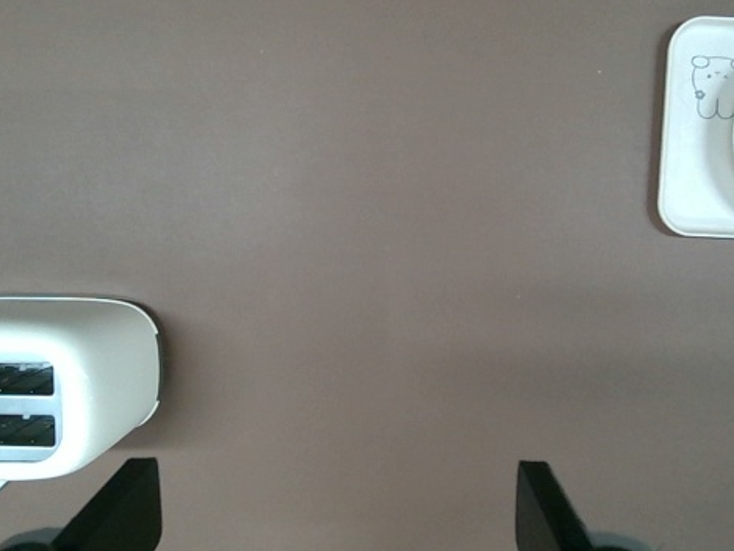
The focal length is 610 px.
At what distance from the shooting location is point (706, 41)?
60.5 centimetres

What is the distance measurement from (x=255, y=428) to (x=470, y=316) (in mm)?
254

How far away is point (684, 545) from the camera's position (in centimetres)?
64.7

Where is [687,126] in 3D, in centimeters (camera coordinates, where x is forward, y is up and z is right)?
(61.1, 15.3, 32.9)

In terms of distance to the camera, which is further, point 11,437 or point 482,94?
point 482,94

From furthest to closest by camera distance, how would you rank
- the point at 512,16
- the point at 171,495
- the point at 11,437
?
the point at 171,495 > the point at 512,16 > the point at 11,437

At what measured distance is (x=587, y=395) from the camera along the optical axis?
0.636m

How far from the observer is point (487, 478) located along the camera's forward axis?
25.39 inches

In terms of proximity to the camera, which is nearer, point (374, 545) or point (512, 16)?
point (512, 16)

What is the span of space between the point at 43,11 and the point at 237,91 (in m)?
0.214

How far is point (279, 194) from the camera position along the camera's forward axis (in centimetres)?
62.6

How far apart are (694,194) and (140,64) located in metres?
0.584

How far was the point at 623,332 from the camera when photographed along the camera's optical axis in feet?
2.070

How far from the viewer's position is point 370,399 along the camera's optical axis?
0.640m

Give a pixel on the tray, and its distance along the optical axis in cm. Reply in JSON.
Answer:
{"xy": [692, 183], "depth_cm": 61.4}

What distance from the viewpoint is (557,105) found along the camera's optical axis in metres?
0.615

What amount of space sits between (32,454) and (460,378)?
0.398 meters

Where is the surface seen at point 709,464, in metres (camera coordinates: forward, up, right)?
(0.640, -0.201, 0.366)

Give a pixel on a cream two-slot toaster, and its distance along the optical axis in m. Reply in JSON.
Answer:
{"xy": [11, 388], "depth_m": 0.532}
